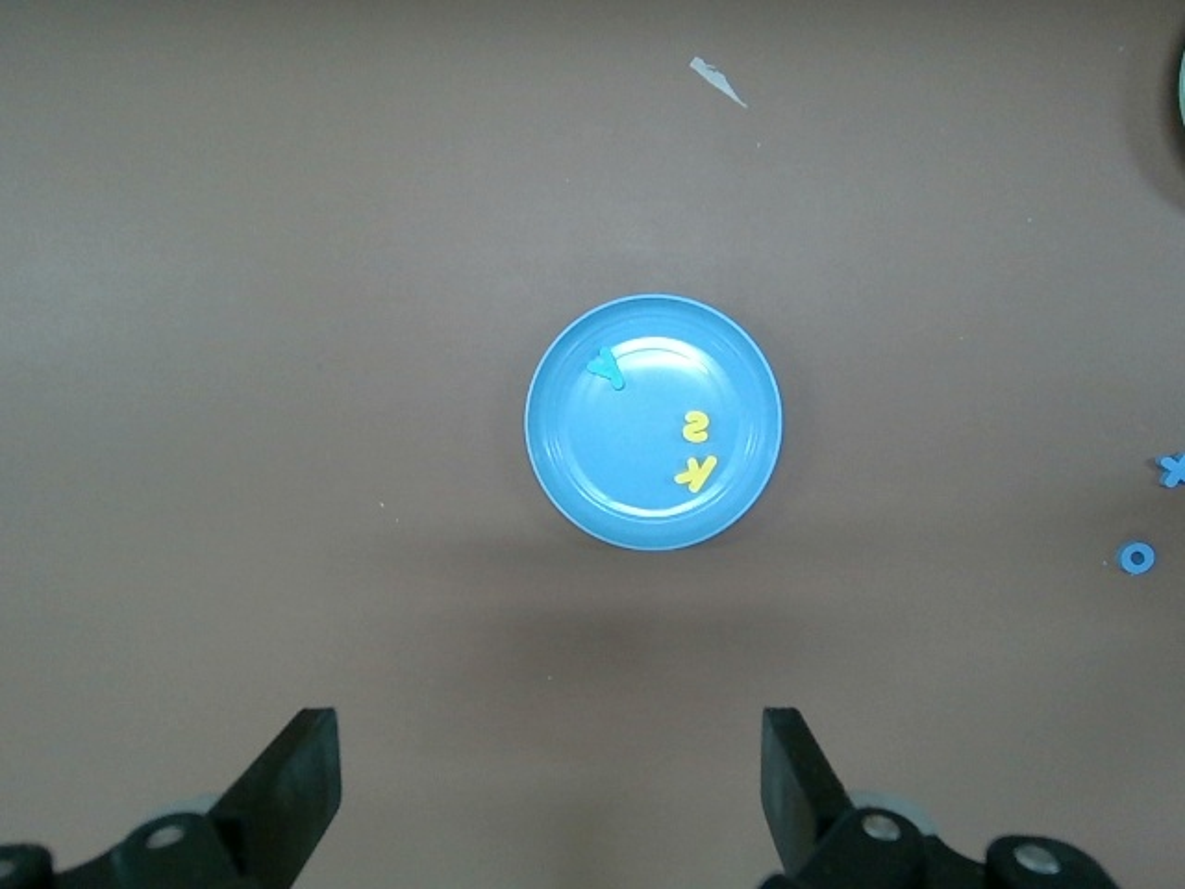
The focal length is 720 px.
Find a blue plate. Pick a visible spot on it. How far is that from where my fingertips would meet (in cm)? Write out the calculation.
Where the fingertips would meet: at (553, 724), depth ≈ 16.4 cm
Blue plate: at (652, 399), depth ≈ 56.8 cm
Ahead = object depth − fingertip depth = 56.8 − 16.4 = 40.4 cm
Right of the fingertips ≈ 5.3 cm
Down from the fingertips ≈ -10.5 cm
Total distance = √(ahead² + right² + down²) = √(40.4² + 5.3² + (-10.5)²) = 42.1 cm
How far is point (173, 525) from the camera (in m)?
0.611
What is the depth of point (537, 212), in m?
0.564
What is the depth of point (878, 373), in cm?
55.9
